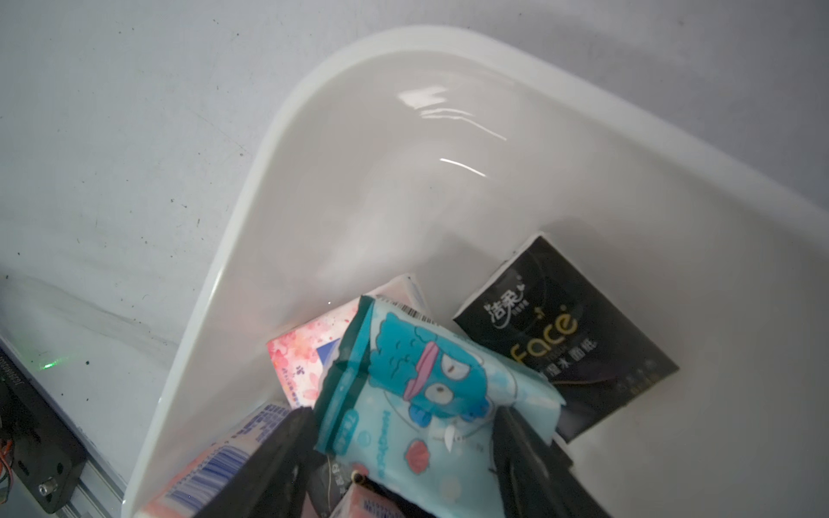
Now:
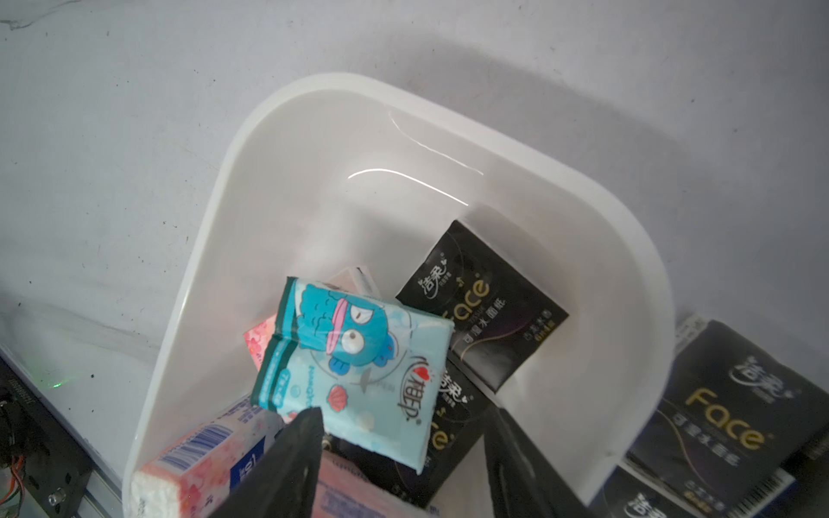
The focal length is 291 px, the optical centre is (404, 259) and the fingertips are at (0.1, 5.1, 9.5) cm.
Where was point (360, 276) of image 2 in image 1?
[413, 289]
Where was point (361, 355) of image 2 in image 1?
[447, 407]
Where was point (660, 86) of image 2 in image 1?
out of view
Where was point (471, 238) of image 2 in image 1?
[559, 261]
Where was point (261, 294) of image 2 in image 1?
[289, 298]
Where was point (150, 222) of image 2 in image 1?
[155, 198]
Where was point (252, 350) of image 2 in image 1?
[277, 363]
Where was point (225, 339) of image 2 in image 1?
[246, 348]
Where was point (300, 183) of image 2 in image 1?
[349, 171]
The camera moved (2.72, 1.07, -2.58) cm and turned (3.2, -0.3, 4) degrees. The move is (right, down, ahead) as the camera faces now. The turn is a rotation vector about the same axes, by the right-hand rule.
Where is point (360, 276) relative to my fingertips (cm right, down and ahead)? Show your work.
Match in image 1: (413, 289)
Lens distortion: small
Without the rotation = (413, 289) rotated by (-3.2, 0.3, -4) degrees = (417, 305)
Shift in x = 417 - 360 = 57 px
Pixels from centre = 417 - 404 = 13 px
Depth = (focal length * move right - pixels from centre * move ahead) / shift = (291 * 2.72 - 13 * (-2.58)) / 57 = (791.52 - (-33.54)) / 57 = 825.06 / 57 = 14.5 cm
Right of the camera = (x - centre x) * depth / focal length = (360 - 404) * 14.5 / 291 = -2.2 cm
Down from the camera = (y - centre y) * depth / focal length = (276 - 259) * 14.5 / 291 = 0.8 cm
Offset = (right, down, depth) - fingertips = (-2.2, 0.8, 14.5) - (0.1, 5.1, 9.5) = (-2.3, -4.3, 5.0) cm
Between the fingers? no
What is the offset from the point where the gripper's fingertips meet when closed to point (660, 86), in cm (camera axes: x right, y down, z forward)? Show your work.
Match in image 1: out of view, so can't triangulate
Depth by eye ≈ 12.7 cm
Right of the camera ≈ 11.2 cm
Down from the camera ≈ -7.1 cm
Offset = (right, down, depth) - fingertips = (11.2, -7.1, 12.7) - (0.1, 5.1, 9.5) = (11.1, -12.2, 3.2) cm
Between the fingers? no
